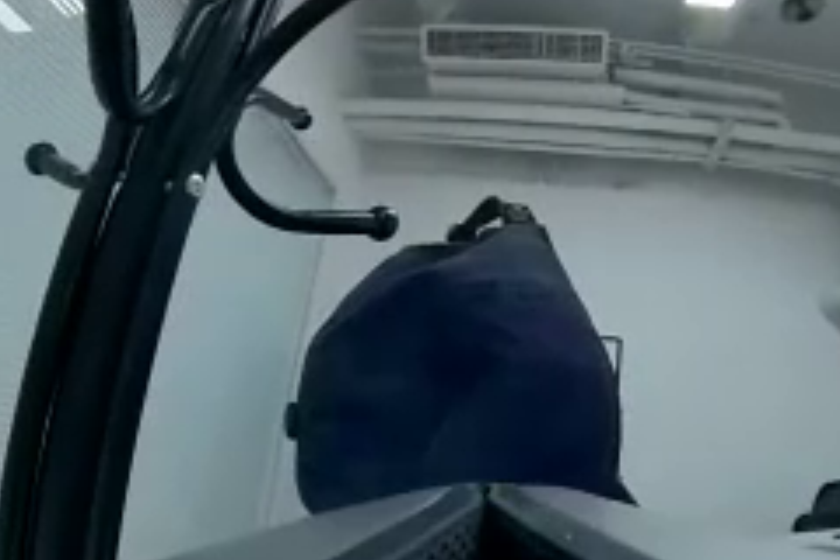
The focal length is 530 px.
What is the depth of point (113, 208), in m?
0.184
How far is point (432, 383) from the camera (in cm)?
16.3
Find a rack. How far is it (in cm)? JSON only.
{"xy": [131, 253], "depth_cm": 18.4}
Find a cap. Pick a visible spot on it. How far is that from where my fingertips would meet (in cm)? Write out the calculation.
Where the fingertips would meet: pixel (526, 469), depth ≈ 11.0 cm
Cap: pixel (460, 365), depth ≈ 16.2 cm
Forward = object depth − fingertip depth = 16.2 − 11.0 = 5.2 cm
Right of the fingertips ≈ -1.7 cm
Down from the fingertips ≈ -1.0 cm
Total distance = √(forward² + right² + down²) = √(5.2² + (-1.7)² + (-1.0)²) = 5.6 cm
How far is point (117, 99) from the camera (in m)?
0.158
